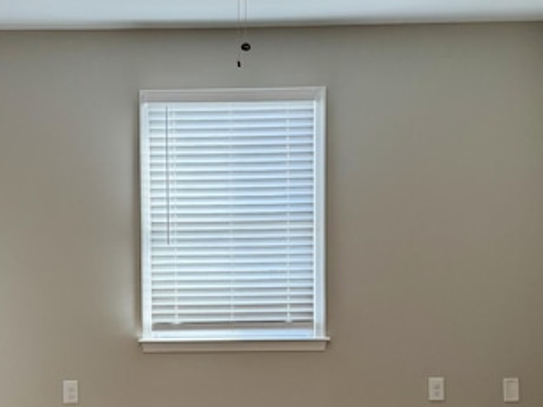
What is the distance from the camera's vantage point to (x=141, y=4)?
146 inches

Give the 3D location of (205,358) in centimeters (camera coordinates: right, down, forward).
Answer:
(-37, 88, 418)

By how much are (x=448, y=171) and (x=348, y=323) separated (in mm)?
1009

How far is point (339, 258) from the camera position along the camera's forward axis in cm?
424

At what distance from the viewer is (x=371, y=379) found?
4.24m

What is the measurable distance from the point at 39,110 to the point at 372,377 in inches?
94.4

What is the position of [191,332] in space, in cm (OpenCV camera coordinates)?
(-46, 73, 422)

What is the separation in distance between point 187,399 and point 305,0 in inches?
87.3

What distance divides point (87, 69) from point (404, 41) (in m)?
1.77

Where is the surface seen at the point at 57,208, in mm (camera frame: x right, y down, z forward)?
(-1202, 29, 4144)

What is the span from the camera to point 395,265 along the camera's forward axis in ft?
14.0

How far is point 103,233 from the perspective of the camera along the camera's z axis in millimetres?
4164

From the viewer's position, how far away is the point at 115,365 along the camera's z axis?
4.15 m

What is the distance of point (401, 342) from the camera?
4255mm

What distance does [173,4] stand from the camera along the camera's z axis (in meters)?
3.72

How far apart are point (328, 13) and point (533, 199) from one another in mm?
1537

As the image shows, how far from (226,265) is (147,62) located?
1215mm

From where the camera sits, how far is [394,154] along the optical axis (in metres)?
4.28
